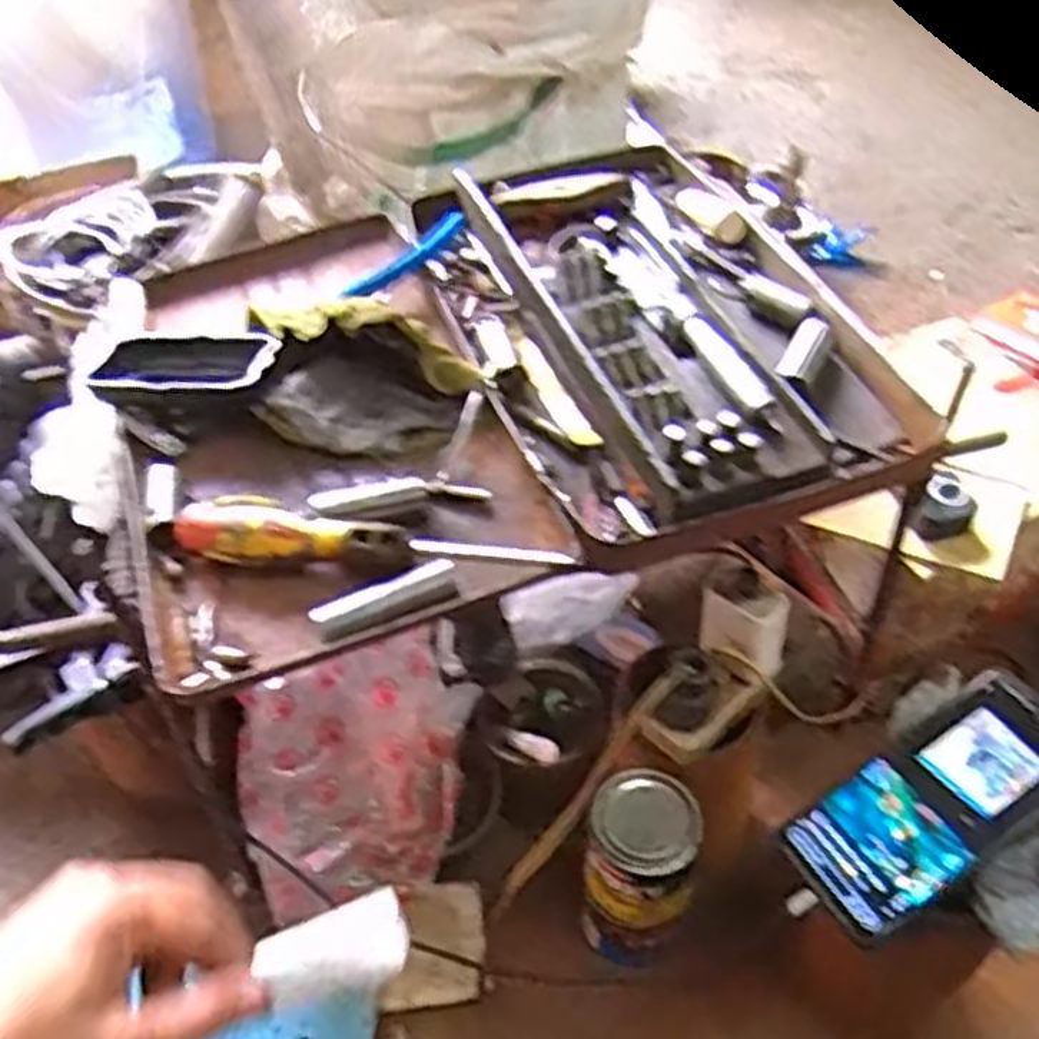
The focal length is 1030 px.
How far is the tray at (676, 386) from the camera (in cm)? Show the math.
Endpoints: (414, 206), (945, 451)
True size ~ 35.3 cm
Size in pixels = sqrt((945 - 414)**2 + (451 - 206)**2) = 585 px
Distance = focal length * true size / size in pixels = 1030 * 35.3 / 585 = 62.2 cm
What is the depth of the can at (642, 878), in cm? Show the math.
Endpoints: (648, 767), (629, 965)
True size ~ 13.2 cm
Size in pixels = sqrt((648 - 629)**2 + (965 - 767)**2) = 199 px
Distance = focal length * true size / size in pixels = 1030 * 13.2 / 199 = 68.3 cm
